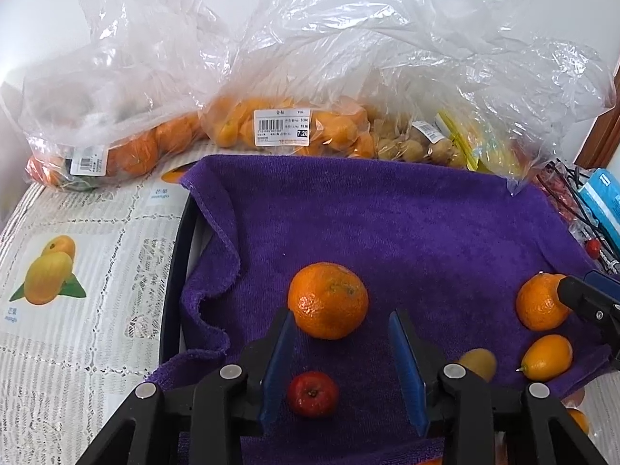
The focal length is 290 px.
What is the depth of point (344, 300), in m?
0.141
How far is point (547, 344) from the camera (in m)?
0.147
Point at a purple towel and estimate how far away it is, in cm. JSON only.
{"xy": [437, 242], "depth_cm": 22.7}
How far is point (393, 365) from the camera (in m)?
0.152
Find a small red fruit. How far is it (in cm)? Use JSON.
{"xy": [313, 393], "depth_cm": 11.7}
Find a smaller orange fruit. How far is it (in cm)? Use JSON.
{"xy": [549, 356], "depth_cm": 14.1}
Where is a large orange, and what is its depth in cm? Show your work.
Position in the image: (327, 301)
Endpoints: (310, 265), (346, 335)
Size in pixels = √((346 − 310)² + (335 − 265)²) = 79 px
True size ≈ 4.0 cm
Depth = focal length × true size ÷ size in pixels = 290 × 4.0 ÷ 79 = 14.7 cm
